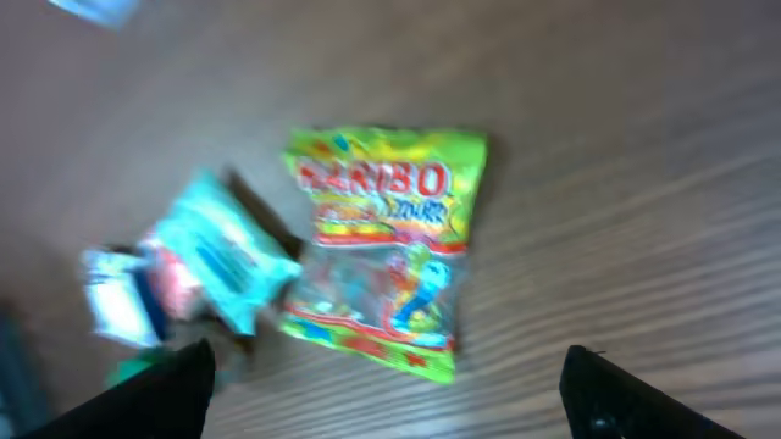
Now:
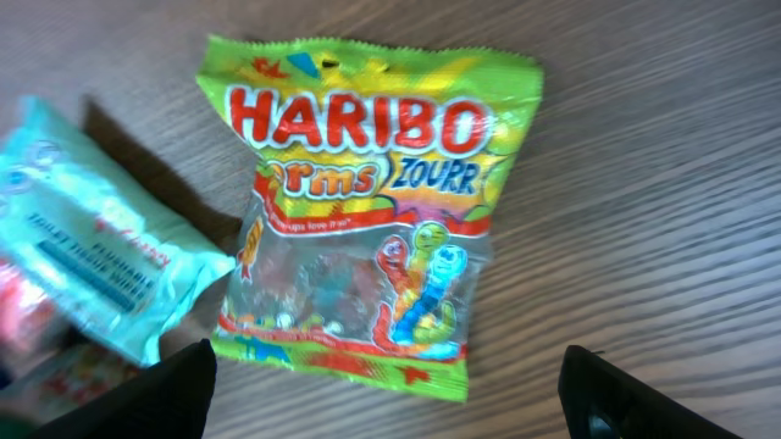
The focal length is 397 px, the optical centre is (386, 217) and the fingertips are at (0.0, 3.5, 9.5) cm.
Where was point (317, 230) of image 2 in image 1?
[343, 243]
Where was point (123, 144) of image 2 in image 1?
[247, 193]
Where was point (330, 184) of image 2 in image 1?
[349, 215]
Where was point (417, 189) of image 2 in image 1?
[405, 219]
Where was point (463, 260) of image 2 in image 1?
[447, 273]
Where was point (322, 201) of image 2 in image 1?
[345, 225]
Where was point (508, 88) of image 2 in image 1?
[461, 154]
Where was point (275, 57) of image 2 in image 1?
[325, 139]
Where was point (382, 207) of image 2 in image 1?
[384, 231]
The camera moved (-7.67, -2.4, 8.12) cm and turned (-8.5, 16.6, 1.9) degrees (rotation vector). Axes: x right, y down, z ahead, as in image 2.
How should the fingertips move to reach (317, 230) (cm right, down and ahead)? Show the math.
Same point in image 1: (343, 243)
Lens distortion: small
With the camera's turn undone = (343, 243) rotated by (8.5, -16.6, -1.9) degrees = (219, 187)
Shift in x = 219 - 317 = -98 px
Pixels from centre = 219 - 386 = -167 px
Depth = (focal length * move right - pixels from centre * move ahead) / shift = (397 * (-7.67) - (-167) * 8.12) / (-98) = (-3044.99 - (-1356.04)) / (-98) = -1688.95 / (-98) = 17.2 cm
Right of the camera = (x - centre x) * depth / focal length = (317 - 386) * 17.2 / 397 = -3.0 cm
Down from the camera = (y - centre y) * depth / focal length = (230 - 217) * 17.2 / 397 = 0.6 cm
From the fingertips = (right, down, depth) - fingertips = (-3.0, 0.6, 17.2) - (0.0, 3.5, 9.5) = (-3.0, -2.9, 7.7) cm
Between the fingers? no
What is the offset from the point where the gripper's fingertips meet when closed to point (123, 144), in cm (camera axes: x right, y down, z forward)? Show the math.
Same point in image 1: (247, 193)
Lens distortion: small
With the camera's turn undone = (247, 193) rotated by (8.5, -16.6, -1.9) degrees = (91, 131)
Shift in x = 91 - 123 = -32 px
Pixels from centre = 91 - 386 = -295 px
Depth = (focal length * move right - pixels from centre * move ahead) / shift = (397 * (-7.67) - (-295) * 8.12) / (-32) = (-3044.99 - (-2395.4)) / (-32) = -649.59 / (-32) = 20.3 cm
Right of the camera ≈ -13.6 cm
Down from the camera ≈ -3.8 cm
From the fingertips = (right, down, depth) - fingertips = (-13.6, -3.8, 20.3) - (0.0, 3.5, 9.5) = (-13.6, -7.3, 10.8) cm
Between the fingers? no
